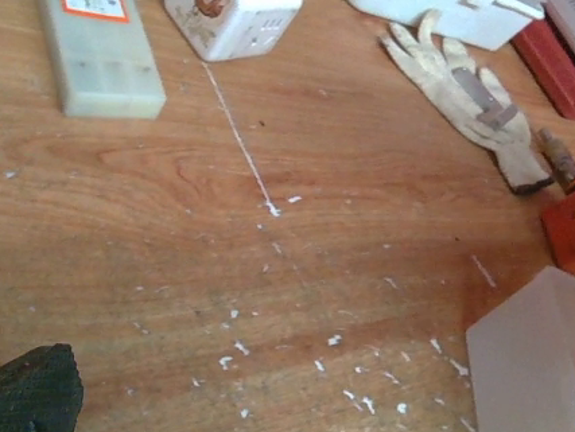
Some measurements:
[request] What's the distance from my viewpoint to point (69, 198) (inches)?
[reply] 9.4 in
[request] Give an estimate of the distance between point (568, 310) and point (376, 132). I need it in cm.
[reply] 17.9 cm
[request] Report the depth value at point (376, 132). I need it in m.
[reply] 0.392 m
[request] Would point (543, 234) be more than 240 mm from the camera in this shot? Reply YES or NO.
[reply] YES
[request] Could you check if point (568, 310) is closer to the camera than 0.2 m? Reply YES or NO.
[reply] NO
